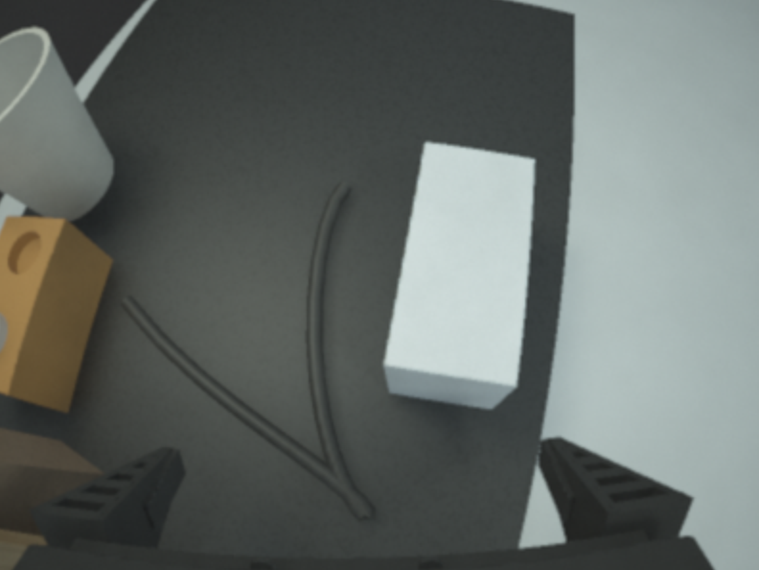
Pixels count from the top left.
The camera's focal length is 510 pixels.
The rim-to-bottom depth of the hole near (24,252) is 0.7 cm.
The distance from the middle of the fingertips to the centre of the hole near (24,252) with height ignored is 16.9 cm.
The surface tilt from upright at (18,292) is 90 deg.
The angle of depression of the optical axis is 67 deg.
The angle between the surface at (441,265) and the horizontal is 0 deg.
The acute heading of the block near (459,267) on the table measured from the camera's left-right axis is 79 deg.
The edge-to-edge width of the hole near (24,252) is 2.1 cm.
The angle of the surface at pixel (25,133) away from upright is 7 deg.
